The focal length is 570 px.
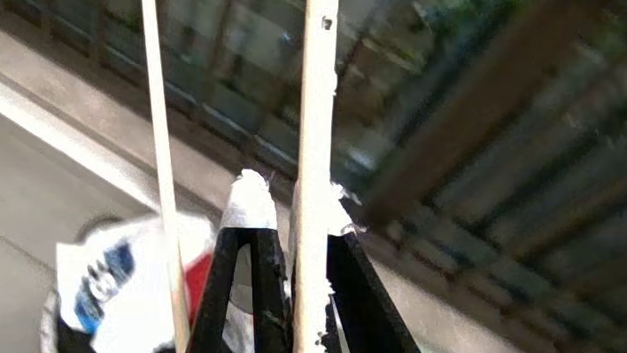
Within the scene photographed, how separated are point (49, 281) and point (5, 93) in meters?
0.480

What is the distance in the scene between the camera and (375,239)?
1.229 meters

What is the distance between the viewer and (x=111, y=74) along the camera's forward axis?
123.4 cm

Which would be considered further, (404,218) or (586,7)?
(404,218)

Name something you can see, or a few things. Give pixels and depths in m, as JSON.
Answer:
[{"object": "garment", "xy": [125, 293], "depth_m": 0.901}]

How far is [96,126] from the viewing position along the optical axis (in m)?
1.220

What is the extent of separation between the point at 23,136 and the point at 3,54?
26.2 centimetres

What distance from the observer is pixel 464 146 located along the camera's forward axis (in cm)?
98.8

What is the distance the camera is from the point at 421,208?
115.7cm

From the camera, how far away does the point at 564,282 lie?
1.124 m

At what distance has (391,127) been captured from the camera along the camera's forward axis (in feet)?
3.424

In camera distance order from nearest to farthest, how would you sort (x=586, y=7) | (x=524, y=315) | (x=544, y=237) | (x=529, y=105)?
(x=586, y=7)
(x=529, y=105)
(x=544, y=237)
(x=524, y=315)

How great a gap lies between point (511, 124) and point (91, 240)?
28.00 inches

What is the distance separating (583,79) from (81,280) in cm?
81.4

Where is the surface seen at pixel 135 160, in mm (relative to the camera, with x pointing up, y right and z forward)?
(35, -392, 1224)

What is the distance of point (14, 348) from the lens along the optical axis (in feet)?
3.893

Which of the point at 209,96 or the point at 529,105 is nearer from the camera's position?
the point at 529,105

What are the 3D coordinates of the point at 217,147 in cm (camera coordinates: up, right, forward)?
(6.0, -21.0, 122.7)
